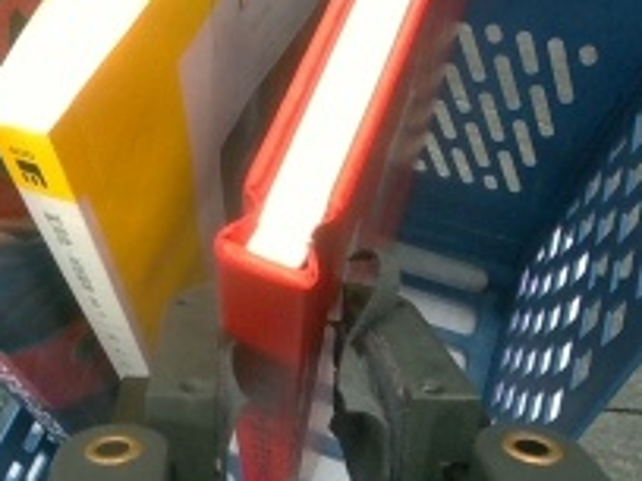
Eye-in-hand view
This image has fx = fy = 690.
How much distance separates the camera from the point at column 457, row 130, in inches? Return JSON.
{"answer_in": 11.8}

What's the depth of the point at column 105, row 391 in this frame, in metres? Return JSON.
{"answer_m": 0.219}

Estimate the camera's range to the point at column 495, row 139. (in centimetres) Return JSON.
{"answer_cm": 29.8}

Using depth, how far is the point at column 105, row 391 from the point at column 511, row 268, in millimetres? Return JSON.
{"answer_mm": 216}

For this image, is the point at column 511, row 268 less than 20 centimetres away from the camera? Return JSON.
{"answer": false}

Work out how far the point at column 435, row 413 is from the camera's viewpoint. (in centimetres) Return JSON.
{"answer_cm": 7.4}

